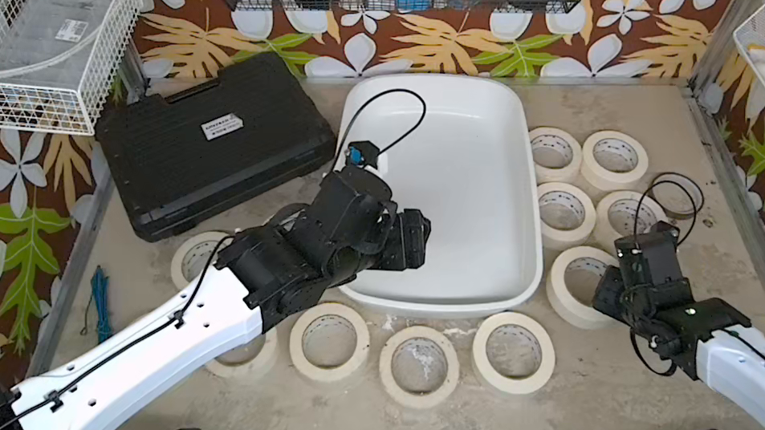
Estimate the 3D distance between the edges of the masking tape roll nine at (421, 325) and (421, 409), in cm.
11.3
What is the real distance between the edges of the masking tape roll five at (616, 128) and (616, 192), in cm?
12.0
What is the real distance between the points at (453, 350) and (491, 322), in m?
0.08
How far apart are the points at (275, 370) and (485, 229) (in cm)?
39.7
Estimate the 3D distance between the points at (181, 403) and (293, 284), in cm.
46.2
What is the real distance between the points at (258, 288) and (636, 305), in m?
0.47
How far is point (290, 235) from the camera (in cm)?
57.5
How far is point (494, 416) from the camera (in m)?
0.82
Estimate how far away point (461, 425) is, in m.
0.81
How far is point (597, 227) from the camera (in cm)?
98.0
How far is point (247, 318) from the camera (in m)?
0.48
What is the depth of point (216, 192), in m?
0.98
